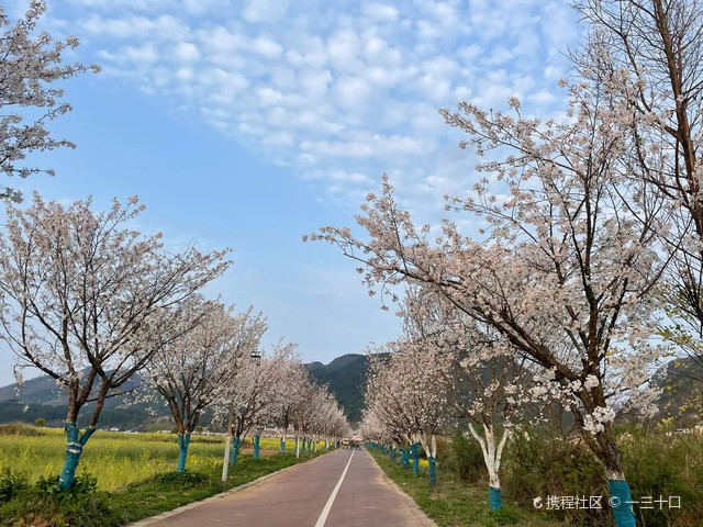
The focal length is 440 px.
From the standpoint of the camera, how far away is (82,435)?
9.31 meters

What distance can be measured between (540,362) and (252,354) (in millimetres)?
17259

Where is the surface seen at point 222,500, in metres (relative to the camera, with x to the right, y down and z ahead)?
(-4.01, 7.35, 13.55)

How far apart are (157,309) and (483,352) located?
773 cm

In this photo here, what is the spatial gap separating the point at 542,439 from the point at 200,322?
35.2 feet

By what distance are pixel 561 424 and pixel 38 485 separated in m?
14.1

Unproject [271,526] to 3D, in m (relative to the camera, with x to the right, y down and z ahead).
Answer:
(-1.75, 5.80, 9.62)

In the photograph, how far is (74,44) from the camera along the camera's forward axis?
517 cm

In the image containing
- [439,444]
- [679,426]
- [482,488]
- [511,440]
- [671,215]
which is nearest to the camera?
[671,215]

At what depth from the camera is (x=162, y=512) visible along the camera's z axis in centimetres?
1073

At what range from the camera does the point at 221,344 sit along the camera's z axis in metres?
17.8

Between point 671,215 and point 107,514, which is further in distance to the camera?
point 107,514

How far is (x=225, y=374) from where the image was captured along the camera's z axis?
1720 cm

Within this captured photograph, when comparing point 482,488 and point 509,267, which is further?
point 482,488

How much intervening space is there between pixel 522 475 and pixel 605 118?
1206 cm

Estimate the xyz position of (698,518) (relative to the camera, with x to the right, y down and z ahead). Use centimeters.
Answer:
(615, 453, 775)

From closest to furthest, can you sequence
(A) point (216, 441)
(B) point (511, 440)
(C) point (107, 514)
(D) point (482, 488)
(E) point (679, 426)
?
(C) point (107, 514) → (E) point (679, 426) → (B) point (511, 440) → (D) point (482, 488) → (A) point (216, 441)

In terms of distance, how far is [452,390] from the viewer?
14.2 metres

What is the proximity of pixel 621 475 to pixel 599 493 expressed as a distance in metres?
6.20

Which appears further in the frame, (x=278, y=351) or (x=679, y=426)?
(x=278, y=351)

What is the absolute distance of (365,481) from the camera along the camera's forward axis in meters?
22.4

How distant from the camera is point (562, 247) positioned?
5.97 m

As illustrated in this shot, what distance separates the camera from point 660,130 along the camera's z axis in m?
6.16
